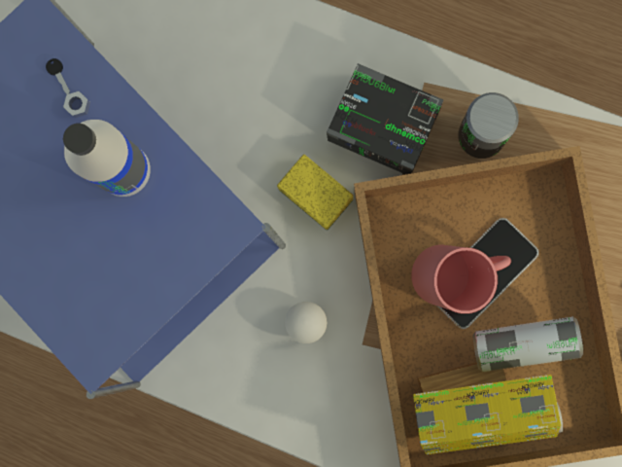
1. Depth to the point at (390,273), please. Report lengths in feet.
4.6 ft
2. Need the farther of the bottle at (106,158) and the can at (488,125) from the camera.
the can
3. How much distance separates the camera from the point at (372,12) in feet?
7.7 ft
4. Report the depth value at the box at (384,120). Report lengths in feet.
4.4 ft
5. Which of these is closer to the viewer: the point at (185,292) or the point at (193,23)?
the point at (185,292)
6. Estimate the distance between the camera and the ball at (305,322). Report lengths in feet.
4.4 ft
